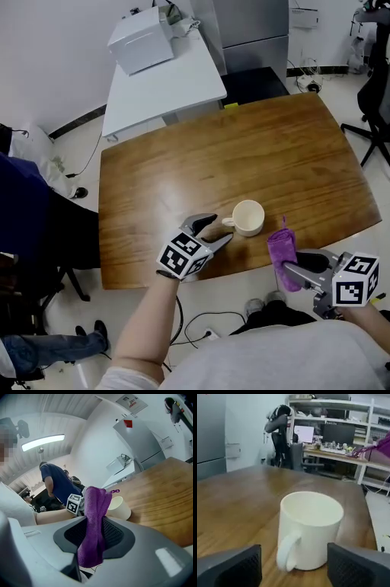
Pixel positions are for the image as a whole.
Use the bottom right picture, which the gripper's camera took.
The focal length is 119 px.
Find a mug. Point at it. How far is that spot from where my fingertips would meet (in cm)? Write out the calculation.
Where the fingertips would meet: at (300, 541), depth ≈ 11.0 cm
Mug: at (308, 529), depth ≈ 12.7 cm
Forward = object depth - fingertip depth = 12.7 - 11.0 = 1.7 cm
Right of the fingertips ≈ 1.0 cm
Down from the fingertips ≈ -0.6 cm
Distance = √(forward² + right² + down²) = √(1.7² + 1.0² + (-0.6)²) = 2.1 cm
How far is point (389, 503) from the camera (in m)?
2.089
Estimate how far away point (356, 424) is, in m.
2.348
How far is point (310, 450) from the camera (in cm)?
199.6
